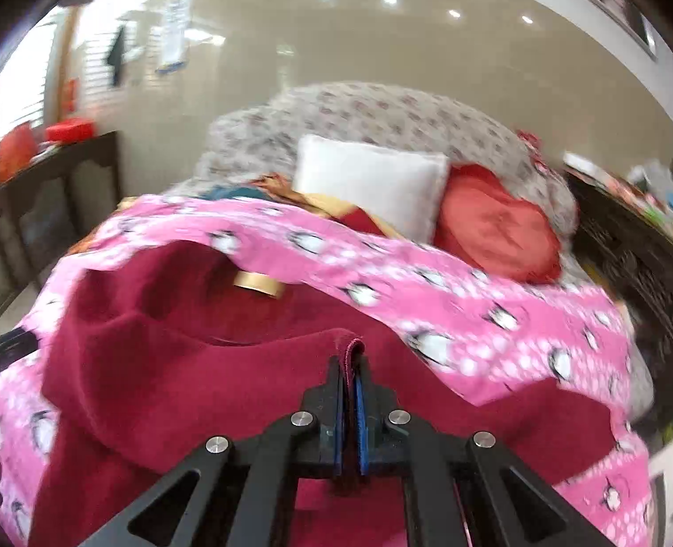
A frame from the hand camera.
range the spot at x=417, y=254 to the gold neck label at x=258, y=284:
27.7 centimeters
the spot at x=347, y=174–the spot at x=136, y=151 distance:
137.9 centimeters
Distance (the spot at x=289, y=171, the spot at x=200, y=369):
70.1 centimeters
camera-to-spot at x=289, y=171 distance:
76.8 centimeters
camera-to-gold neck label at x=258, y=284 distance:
28.2 centimeters
